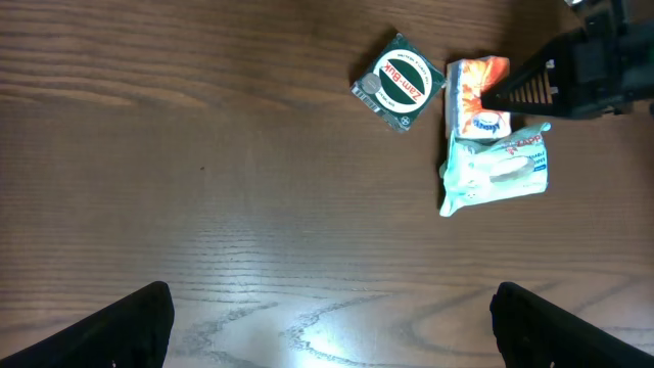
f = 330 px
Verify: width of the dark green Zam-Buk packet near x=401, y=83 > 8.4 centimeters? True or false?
False.
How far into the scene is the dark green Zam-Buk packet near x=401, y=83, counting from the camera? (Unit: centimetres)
29.7 centimeters.
